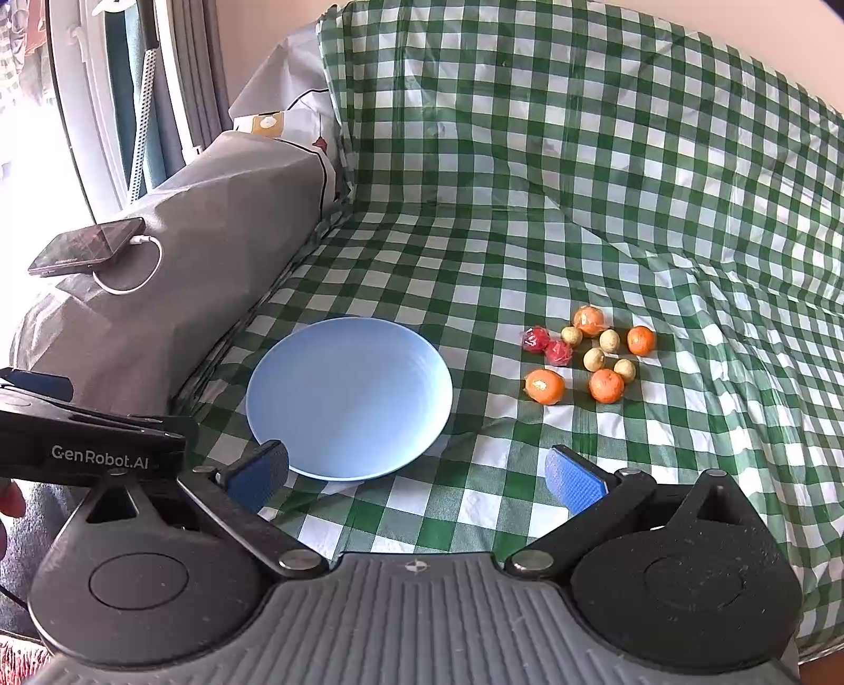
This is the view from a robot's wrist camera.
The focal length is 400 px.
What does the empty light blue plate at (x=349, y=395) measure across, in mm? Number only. 192
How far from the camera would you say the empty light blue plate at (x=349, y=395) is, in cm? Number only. 37.5
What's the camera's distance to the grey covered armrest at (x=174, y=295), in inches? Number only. 12.7
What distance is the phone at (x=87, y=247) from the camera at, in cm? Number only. 27.9
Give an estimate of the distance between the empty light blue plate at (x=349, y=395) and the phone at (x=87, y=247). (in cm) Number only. 31.8
